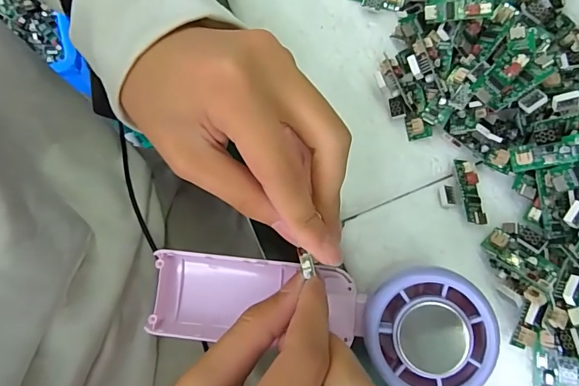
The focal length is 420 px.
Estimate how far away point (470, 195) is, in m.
0.244
